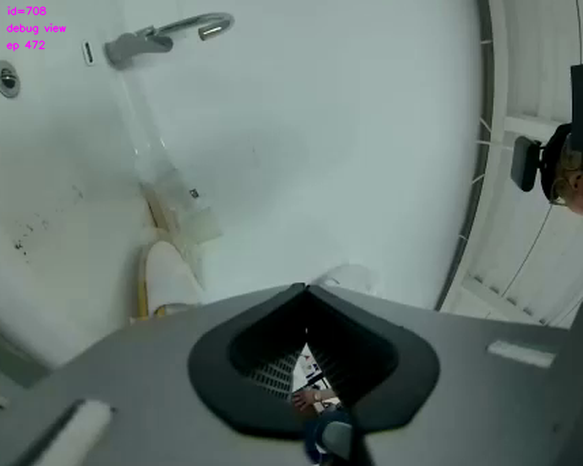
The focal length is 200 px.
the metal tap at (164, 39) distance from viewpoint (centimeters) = 22.8
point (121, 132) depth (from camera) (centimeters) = 31.2
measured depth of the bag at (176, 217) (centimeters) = 43.8
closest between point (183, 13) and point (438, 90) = point (183, 13)
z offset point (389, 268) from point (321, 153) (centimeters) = 54.5
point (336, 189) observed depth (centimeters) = 70.6
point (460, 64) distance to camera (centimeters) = 64.0
